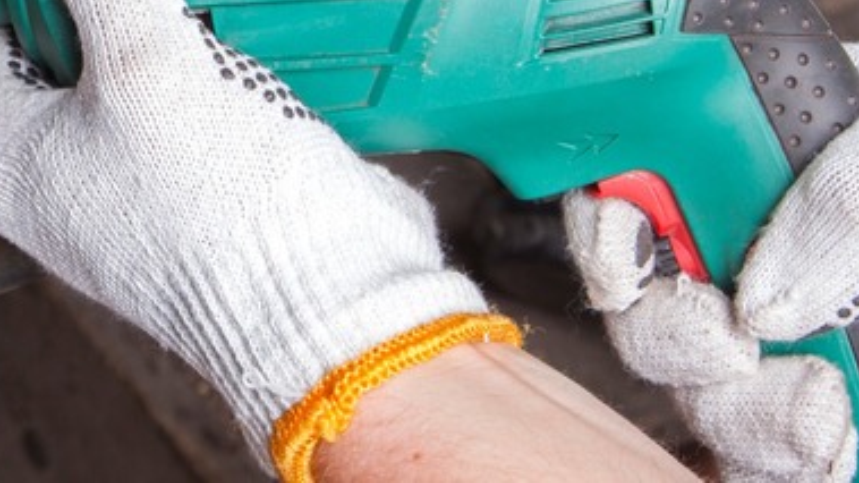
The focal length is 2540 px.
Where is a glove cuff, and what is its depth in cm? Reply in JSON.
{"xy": [311, 336], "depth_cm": 63.3}
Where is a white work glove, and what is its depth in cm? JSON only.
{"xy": [186, 157], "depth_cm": 64.8}
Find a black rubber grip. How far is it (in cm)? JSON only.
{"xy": [803, 128], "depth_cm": 68.2}
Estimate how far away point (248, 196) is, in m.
0.645
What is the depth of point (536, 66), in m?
0.673
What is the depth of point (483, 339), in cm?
64.4
